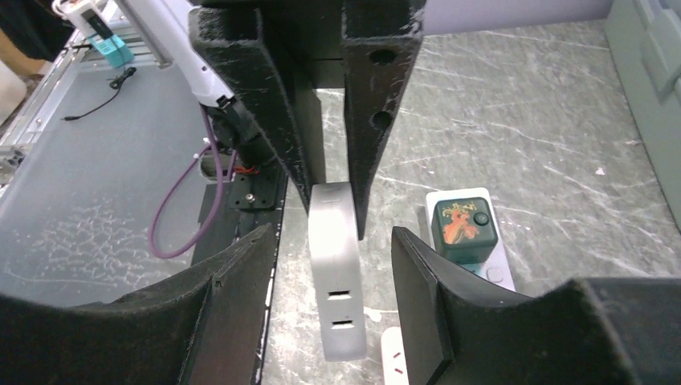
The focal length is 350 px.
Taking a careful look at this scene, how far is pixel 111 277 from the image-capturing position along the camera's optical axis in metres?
0.477

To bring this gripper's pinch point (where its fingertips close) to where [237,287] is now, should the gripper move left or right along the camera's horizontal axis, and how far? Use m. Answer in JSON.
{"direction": "left", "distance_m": 0.027}

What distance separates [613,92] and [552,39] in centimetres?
14.8

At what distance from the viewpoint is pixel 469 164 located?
1.632 ft

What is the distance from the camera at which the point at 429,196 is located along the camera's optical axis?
447 mm

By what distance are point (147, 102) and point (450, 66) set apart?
0.566 metres

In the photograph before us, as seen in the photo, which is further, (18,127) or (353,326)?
(18,127)

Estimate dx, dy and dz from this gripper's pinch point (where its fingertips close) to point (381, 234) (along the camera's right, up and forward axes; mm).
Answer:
(52, -39, 311)

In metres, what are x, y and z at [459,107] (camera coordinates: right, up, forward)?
(0.180, 0.132, 0.555)

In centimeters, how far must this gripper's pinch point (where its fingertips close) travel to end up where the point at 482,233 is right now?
24.8

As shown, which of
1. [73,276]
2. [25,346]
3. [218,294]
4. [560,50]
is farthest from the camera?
[560,50]

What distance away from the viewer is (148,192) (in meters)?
0.546

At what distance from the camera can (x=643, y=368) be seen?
0.029 metres

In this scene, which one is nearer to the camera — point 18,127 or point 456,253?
point 456,253

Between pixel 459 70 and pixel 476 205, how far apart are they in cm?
32.6

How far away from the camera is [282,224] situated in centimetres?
48.9

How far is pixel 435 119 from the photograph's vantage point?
55.0 cm

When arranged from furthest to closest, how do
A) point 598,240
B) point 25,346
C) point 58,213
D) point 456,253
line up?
1. point 58,213
2. point 598,240
3. point 456,253
4. point 25,346

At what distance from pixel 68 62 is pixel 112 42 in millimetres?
137

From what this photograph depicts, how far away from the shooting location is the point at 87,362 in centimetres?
4.8

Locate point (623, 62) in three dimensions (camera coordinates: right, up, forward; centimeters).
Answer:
(42.2, 19.7, 52.6)

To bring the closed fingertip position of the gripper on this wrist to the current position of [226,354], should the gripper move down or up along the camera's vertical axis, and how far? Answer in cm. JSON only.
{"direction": "down", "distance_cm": 2.5}

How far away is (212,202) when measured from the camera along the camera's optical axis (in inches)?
20.38

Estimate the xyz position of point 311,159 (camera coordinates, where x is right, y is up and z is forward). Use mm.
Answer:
(-15, 14, 152)

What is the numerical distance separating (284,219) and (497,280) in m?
0.282

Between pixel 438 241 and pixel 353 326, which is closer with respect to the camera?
pixel 353 326

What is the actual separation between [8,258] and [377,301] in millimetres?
557
